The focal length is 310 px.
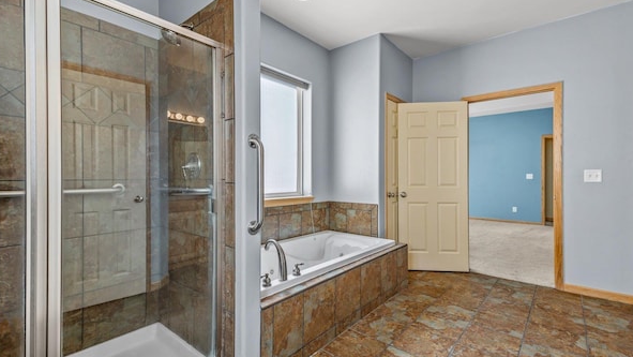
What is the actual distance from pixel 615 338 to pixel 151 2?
393cm

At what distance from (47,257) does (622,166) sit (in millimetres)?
3941

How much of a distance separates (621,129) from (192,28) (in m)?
3.52

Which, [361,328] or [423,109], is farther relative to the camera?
[423,109]

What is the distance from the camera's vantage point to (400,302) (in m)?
2.62

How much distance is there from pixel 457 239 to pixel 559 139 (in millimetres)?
1386

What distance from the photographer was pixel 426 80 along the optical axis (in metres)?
3.83

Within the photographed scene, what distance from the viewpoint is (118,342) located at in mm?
1781

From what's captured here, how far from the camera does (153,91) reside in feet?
5.94

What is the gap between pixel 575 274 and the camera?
9.47 feet

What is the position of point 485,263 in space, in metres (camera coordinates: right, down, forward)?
(2.09, 1.05, 3.84)

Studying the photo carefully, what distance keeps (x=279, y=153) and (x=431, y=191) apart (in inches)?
69.7

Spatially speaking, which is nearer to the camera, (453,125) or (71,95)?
(71,95)

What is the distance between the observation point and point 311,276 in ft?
6.65

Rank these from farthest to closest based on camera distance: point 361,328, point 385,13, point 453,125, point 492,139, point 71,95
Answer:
point 492,139
point 453,125
point 385,13
point 361,328
point 71,95

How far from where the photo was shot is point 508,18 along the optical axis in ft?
9.64

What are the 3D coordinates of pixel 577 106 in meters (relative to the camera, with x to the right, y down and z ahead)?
(2.43, -0.67, 2.86)

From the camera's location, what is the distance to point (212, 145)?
169cm

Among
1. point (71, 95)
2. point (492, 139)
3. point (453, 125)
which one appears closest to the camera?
point (71, 95)

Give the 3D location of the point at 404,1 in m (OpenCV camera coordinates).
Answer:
(0.76, -1.53, 2.65)

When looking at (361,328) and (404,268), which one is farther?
(404,268)

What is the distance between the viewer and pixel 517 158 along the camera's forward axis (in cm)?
676

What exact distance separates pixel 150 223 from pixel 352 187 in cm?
211
